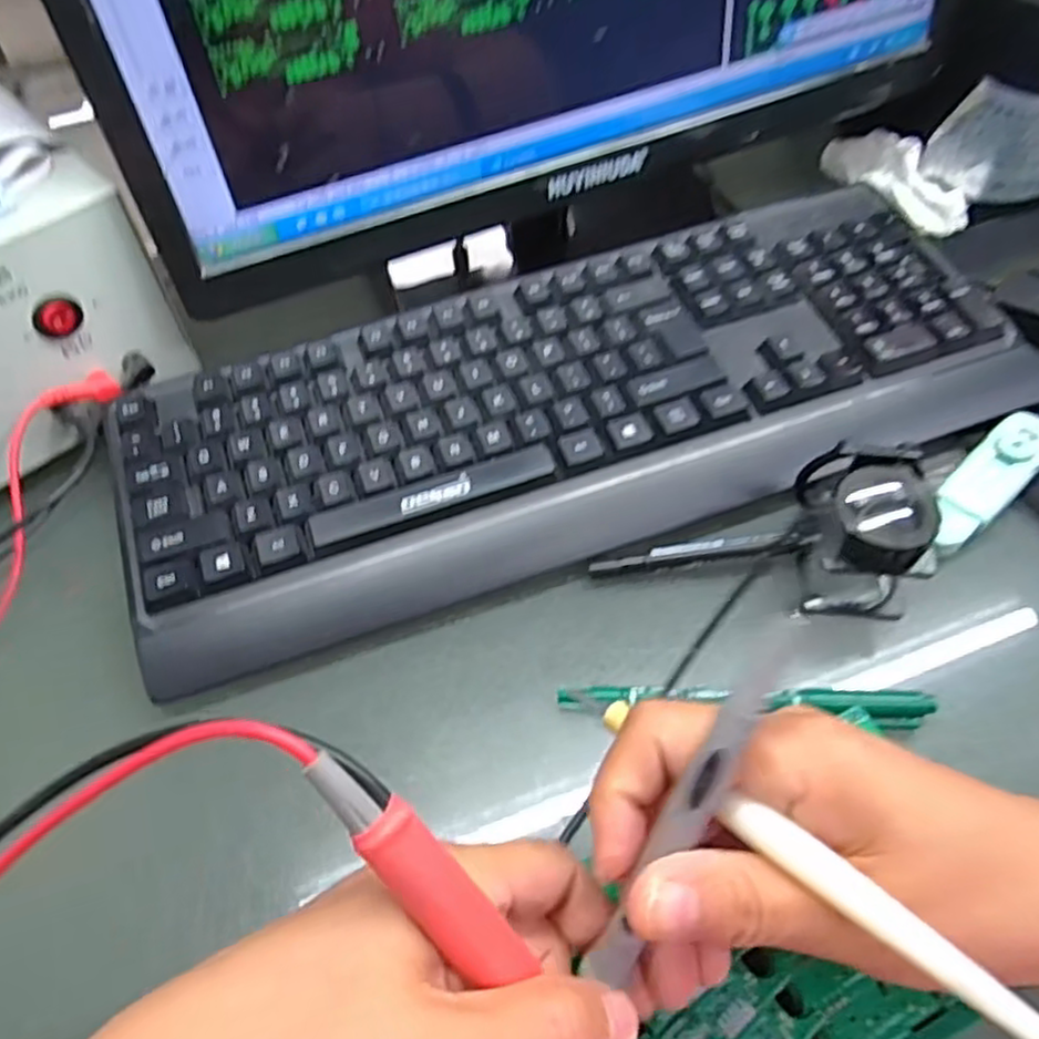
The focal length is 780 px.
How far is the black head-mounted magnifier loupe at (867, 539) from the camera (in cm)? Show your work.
Edges: (867, 446), (867, 618)
Real size: about 7.0 cm
Size in the image = 618 - 446 = 172 px
Depth = focal length * real size / size in the image = 780 * 7.0 / 172 = 31.7 cm
